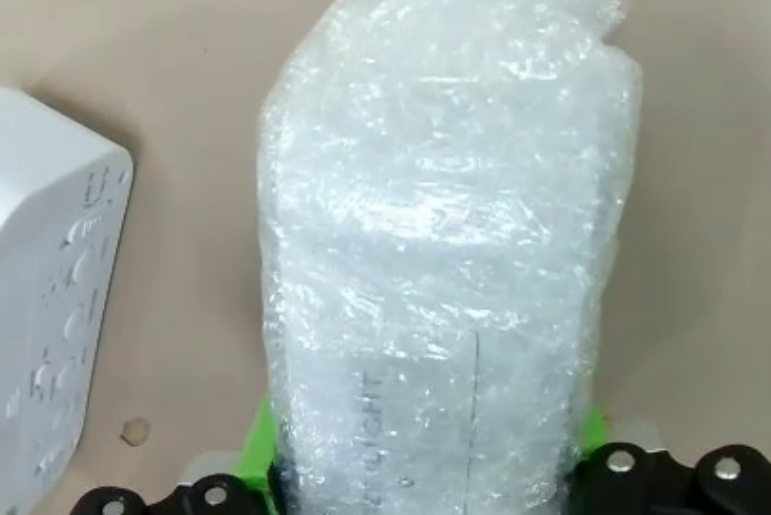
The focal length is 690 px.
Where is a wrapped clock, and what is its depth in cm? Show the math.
Pixel: (447, 267)
Endpoints: (263, 271), (608, 271)
Apparent span = 608 - 263 = 345 px
Actual span ≈ 5.2 cm
Depth = focal length * actual span / apparent span = 690 * 5.2 / 345 = 10.4 cm
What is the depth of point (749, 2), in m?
0.149
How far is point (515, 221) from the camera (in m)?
0.094
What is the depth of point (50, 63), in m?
0.186
